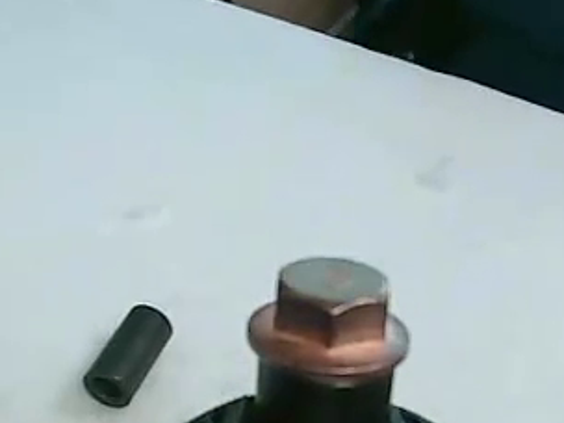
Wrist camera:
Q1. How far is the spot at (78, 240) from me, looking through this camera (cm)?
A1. Approximately 36.1 cm.

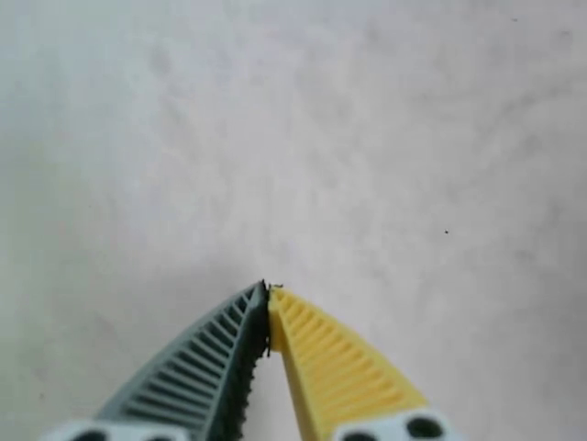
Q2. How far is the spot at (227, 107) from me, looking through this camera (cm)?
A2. Approximately 16.2 cm.

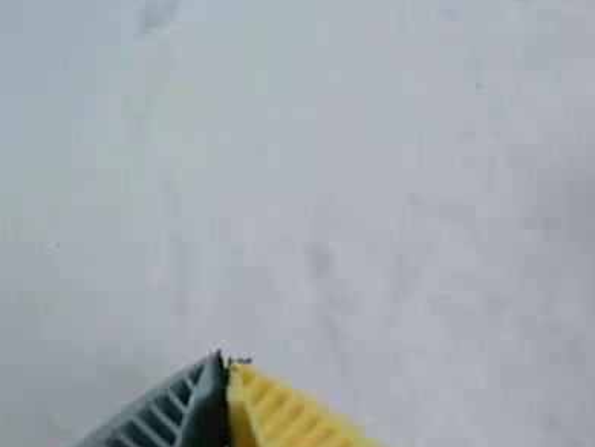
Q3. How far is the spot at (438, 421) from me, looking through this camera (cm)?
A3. Approximately 17.7 cm.

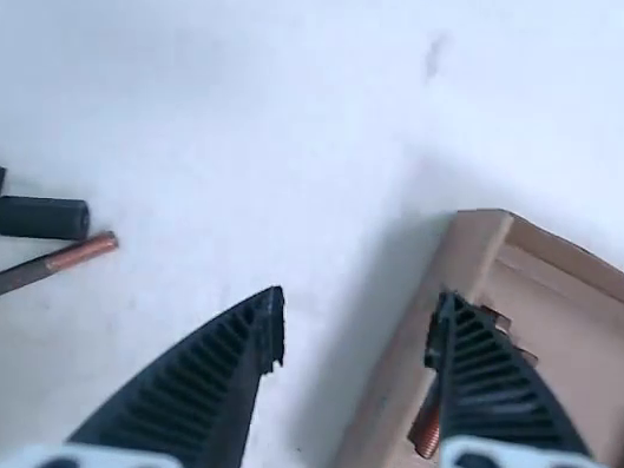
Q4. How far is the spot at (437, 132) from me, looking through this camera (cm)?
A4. Approximately 25.2 cm.

